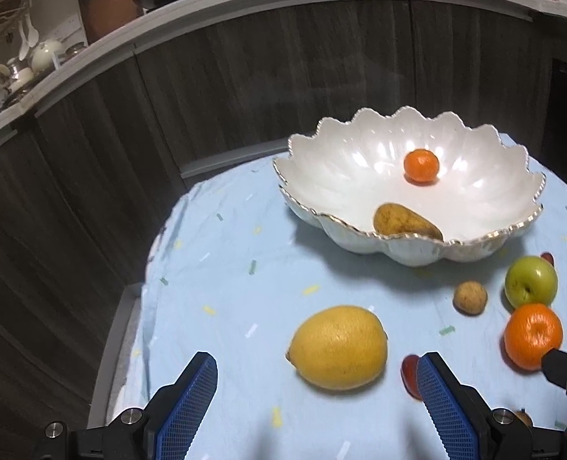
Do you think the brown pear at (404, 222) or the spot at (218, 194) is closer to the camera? the brown pear at (404, 222)
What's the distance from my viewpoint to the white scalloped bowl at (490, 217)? 262 mm
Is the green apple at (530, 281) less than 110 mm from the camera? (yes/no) no
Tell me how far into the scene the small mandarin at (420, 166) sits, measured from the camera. 318 mm
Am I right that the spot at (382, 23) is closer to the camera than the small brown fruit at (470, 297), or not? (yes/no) no
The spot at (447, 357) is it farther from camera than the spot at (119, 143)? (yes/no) no
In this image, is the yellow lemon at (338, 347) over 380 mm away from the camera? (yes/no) no
